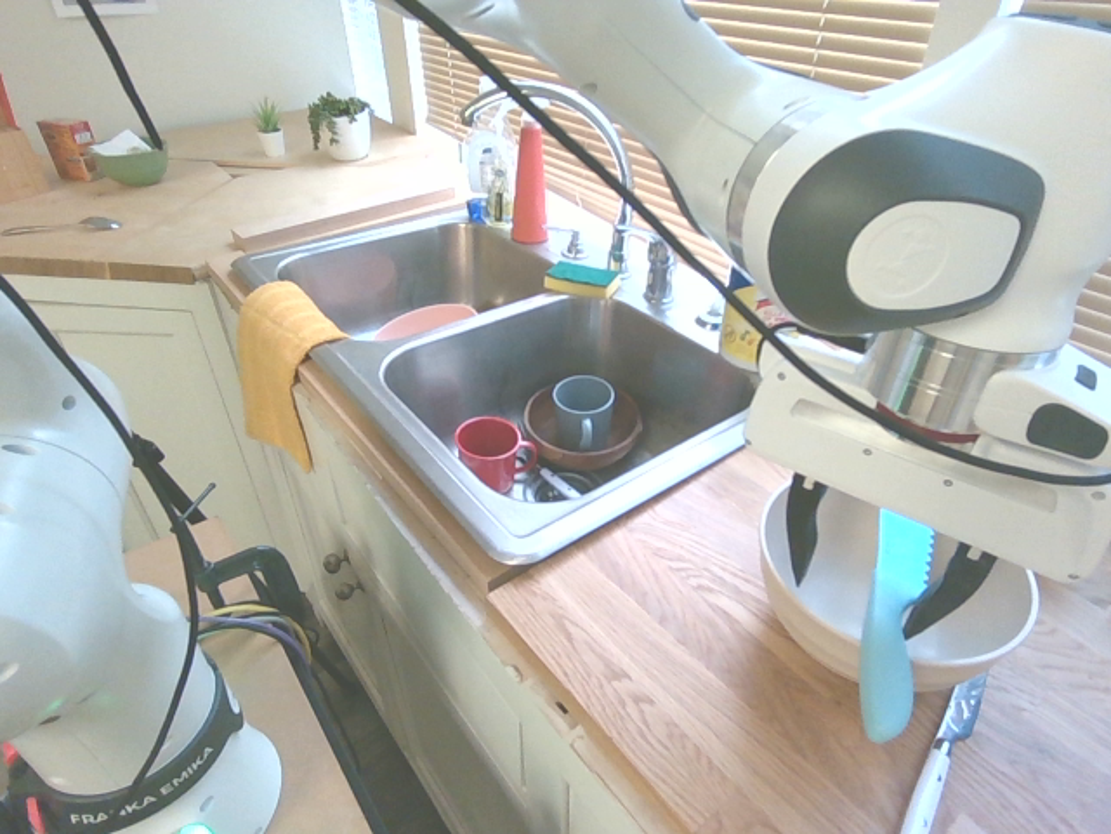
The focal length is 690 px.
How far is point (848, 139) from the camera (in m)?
0.257
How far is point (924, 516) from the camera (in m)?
0.392
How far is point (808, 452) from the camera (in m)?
0.422
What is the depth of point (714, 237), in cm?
34.8
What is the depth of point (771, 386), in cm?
41.8
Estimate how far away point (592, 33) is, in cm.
31.3
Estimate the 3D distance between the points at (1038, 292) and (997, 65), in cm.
9.8
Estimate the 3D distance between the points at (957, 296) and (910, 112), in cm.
7.4
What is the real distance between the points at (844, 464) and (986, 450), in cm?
7.6
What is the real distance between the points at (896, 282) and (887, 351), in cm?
8.9
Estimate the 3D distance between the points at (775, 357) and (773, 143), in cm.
16.4
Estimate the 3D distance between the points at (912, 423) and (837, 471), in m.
0.062
